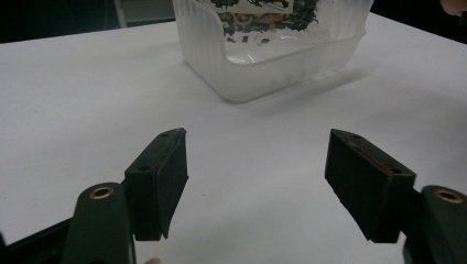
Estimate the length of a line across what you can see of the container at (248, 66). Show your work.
Real size: about 23.1 cm
Edge pixels: (182, 51), (354, 51)
Size in pixels = 354 - 182 = 172 px
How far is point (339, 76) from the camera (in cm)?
33.3
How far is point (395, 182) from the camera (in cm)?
6.8
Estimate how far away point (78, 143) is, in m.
0.213
